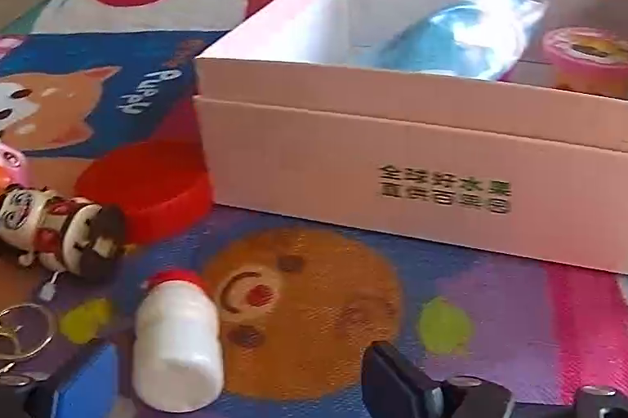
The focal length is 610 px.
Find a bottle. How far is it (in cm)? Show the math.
Location: (177, 344)
Edges: (132, 342), (220, 342)
Size in pixels = 220 - 132 = 88 px
Actual size ≈ 2.6 cm
Depth = focal length × actual size / size in pixels = 610 × 2.6 / 88 = 18.0 cm
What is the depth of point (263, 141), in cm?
23.4
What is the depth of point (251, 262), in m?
0.23
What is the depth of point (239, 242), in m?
0.25
